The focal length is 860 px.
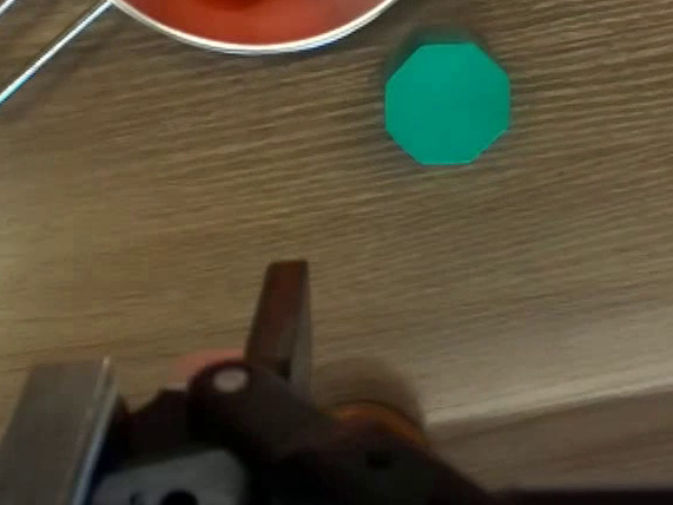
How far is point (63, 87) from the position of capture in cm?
32.0

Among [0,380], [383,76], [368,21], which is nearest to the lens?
[368,21]

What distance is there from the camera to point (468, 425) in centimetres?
36.4

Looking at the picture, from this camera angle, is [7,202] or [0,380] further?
[0,380]

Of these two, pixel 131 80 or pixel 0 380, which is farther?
pixel 0 380

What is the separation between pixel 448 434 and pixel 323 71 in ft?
0.528

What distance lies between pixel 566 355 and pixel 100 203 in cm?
19.3

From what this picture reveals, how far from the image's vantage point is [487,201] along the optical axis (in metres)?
0.327

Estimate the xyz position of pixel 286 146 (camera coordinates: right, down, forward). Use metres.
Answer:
(-0.018, -0.040, 0.324)

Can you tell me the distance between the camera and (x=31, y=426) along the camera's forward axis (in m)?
0.107

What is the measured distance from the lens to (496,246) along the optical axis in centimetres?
33.4

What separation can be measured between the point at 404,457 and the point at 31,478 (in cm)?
4.1

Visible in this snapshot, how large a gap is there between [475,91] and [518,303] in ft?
0.353

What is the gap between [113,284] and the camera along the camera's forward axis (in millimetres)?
350

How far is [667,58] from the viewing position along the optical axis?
0.986 ft

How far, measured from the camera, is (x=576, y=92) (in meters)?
0.308

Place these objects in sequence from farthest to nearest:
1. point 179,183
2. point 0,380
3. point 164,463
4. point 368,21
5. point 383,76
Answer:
1. point 0,380
2. point 179,183
3. point 383,76
4. point 368,21
5. point 164,463

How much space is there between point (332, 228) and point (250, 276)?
3.8cm

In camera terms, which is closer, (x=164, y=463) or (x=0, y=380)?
(x=164, y=463)

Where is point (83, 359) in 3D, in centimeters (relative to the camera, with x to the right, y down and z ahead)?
(-10.2, 4.3, 36.2)

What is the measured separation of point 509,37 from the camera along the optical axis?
0.303 meters

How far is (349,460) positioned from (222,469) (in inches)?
1.03

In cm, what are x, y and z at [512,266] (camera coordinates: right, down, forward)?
(6.9, 0.5, 33.6)
